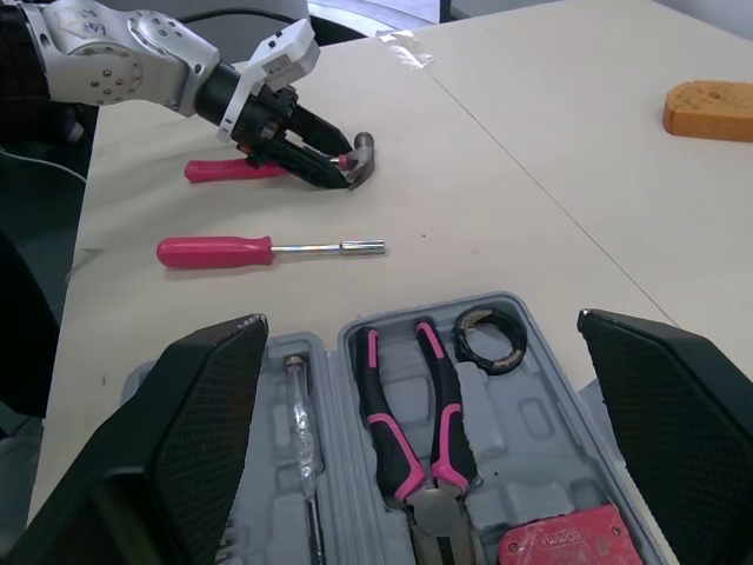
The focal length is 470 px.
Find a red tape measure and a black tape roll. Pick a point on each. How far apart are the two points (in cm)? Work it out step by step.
Red tape measure: pixel (562, 540), depth ≈ 20.2 cm
Black tape roll: pixel (492, 339), depth ≈ 28.8 cm
Difference across the image ≈ 7.9 cm
Depth difference = 28.8 − 20.2 = 8.6 cm
Total distance = √(difference across the image² + depth difference²) = √(7.9² + 8.6²) = 11.7 cm
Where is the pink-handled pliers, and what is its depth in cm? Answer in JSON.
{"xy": [450, 420], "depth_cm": 24.2}
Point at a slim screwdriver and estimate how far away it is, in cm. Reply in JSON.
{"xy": [300, 417], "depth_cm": 25.6}
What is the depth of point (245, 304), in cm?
33.7
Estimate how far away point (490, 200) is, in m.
0.40
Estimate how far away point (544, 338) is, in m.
0.28
